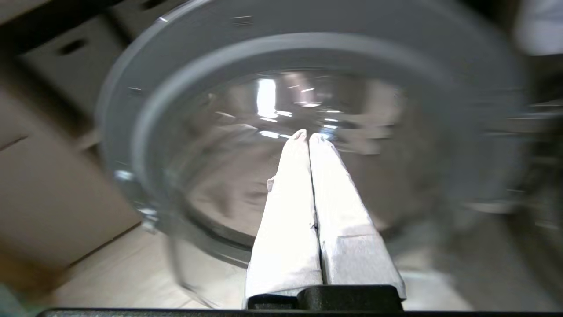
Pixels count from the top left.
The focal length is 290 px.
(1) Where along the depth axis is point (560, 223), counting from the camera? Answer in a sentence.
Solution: Relative to the camera, point (560, 223) sits at a depth of 413 mm.
